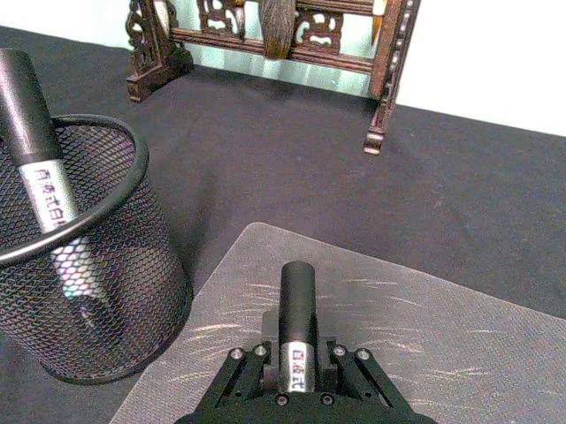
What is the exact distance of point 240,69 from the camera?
1.367 ft

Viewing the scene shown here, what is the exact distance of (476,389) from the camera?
0.536 feet

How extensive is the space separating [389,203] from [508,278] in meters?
0.087

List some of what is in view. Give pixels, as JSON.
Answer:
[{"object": "silver label band", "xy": [298, 367]}]

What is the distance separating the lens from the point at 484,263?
21.6 centimetres

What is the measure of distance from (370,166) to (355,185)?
0.029 m

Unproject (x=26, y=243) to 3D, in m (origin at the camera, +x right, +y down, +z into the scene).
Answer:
(-0.074, 0.009, 0.101)

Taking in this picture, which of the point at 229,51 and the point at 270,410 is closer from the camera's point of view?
the point at 270,410

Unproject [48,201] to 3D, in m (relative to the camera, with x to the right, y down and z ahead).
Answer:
(-0.097, -0.004, 0.144)

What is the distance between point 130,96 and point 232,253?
0.794 feet

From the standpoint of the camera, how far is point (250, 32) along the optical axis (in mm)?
338

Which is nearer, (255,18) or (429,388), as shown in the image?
(429,388)

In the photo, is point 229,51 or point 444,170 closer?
point 444,170

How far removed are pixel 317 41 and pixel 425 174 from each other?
0.149 m

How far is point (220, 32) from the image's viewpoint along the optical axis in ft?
1.101

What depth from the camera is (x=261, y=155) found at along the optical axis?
0.973ft

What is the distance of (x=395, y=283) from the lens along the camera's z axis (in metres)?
0.205

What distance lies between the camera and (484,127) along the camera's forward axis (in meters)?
0.332
